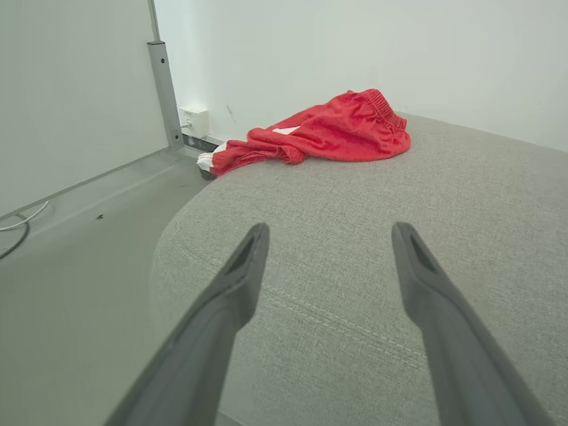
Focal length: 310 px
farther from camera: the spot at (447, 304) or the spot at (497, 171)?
spot at (497, 171)
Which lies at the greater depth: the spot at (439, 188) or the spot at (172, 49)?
spot at (172, 49)
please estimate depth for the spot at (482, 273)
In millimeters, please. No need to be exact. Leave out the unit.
232
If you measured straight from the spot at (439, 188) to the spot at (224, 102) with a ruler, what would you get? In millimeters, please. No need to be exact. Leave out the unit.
837
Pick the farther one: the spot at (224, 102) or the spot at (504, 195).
spot at (224, 102)
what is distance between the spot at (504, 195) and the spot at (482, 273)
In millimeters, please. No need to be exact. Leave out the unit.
121
